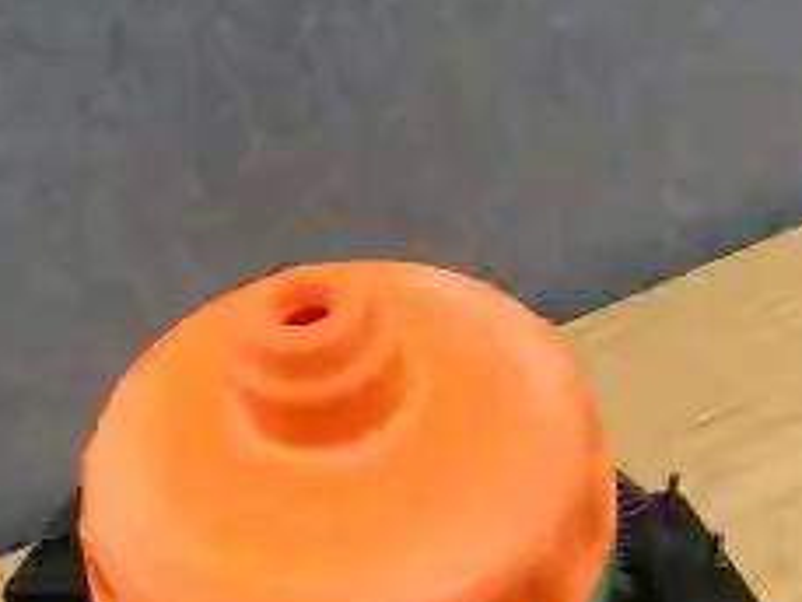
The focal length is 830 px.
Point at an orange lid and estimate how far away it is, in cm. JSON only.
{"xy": [344, 474], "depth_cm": 9.2}
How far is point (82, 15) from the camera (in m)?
0.466
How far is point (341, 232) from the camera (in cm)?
59.1
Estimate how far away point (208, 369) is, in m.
0.110
